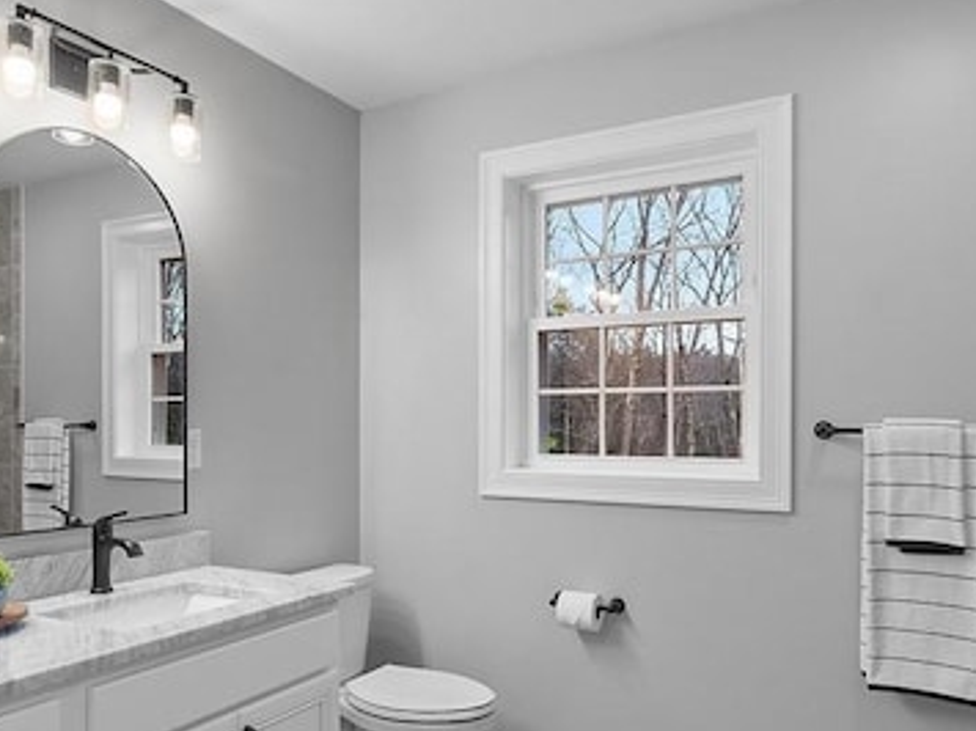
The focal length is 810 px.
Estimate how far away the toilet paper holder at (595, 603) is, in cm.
271.2
